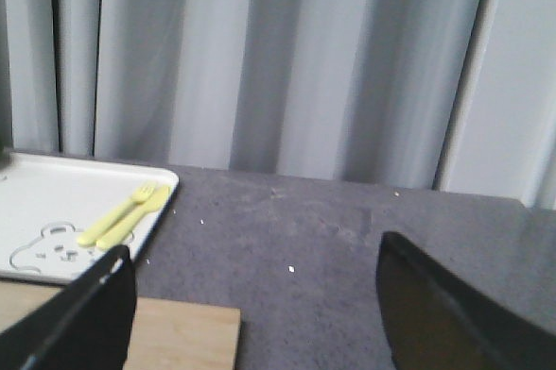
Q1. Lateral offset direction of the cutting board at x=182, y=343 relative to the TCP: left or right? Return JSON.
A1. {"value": "left"}

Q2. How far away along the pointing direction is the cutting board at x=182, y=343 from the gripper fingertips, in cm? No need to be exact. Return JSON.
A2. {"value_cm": 20}

